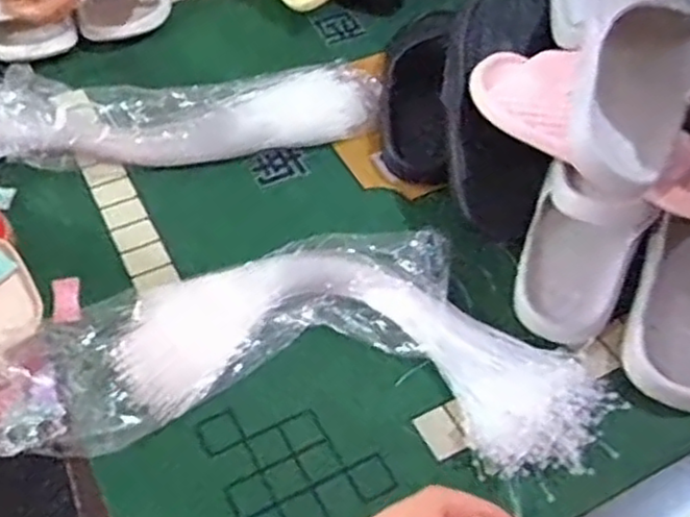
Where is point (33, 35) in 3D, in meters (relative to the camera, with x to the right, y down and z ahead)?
(-0.361, -0.258, 0.854)

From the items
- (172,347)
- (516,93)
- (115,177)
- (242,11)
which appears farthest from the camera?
(242,11)

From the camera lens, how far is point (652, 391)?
1.949 feet

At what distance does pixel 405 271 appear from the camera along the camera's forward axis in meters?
0.64

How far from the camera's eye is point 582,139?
542 mm

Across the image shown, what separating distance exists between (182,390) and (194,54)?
17.74 inches

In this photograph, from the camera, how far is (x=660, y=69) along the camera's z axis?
0.67 metres

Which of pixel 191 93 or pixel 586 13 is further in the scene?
pixel 191 93

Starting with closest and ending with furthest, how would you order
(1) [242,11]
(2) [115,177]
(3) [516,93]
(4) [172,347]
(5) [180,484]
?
(5) [180,484], (4) [172,347], (3) [516,93], (2) [115,177], (1) [242,11]

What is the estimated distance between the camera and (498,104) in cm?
67.1

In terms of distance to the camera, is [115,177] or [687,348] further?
[115,177]

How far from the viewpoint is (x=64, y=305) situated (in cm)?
62.9

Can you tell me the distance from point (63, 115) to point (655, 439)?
2.162 ft

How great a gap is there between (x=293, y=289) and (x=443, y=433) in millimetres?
176

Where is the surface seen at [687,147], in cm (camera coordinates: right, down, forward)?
(28.4, -9.2, 61.6)

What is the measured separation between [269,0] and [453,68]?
0.32 m

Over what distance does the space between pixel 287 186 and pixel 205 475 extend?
1.020ft

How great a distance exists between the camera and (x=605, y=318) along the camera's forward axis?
632 millimetres

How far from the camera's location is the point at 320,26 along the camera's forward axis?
2.968 ft

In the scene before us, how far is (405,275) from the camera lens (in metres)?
0.64

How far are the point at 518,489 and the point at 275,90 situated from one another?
1.546 ft

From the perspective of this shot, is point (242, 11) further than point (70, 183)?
Yes

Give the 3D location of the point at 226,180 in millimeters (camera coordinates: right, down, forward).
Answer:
(-119, -78, 742)
